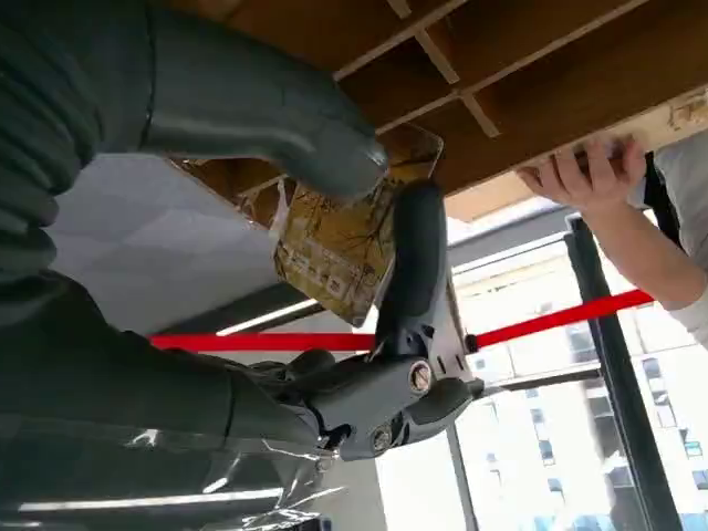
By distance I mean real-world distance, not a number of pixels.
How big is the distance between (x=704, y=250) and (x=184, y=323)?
4014 mm

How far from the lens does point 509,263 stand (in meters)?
3.863

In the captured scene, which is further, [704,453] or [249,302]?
[249,302]

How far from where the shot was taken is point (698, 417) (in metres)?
2.858

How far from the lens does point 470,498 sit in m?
3.734

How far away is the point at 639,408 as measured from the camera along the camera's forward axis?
2.961m

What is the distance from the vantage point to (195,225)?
2389 mm

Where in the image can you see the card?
[341, 250]

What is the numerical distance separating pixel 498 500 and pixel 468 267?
184.6cm

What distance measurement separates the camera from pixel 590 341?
133.62 inches

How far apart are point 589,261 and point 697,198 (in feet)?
9.022

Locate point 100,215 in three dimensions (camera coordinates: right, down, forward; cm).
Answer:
(-108.5, -21.5, 211.5)

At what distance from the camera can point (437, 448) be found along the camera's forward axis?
3728 millimetres

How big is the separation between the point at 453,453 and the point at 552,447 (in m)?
0.780

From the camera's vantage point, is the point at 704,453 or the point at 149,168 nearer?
the point at 149,168

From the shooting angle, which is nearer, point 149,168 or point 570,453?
point 149,168

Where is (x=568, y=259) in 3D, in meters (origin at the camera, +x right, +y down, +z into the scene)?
(1.667, -0.047, 3.615)

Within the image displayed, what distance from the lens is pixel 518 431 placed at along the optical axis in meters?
3.627
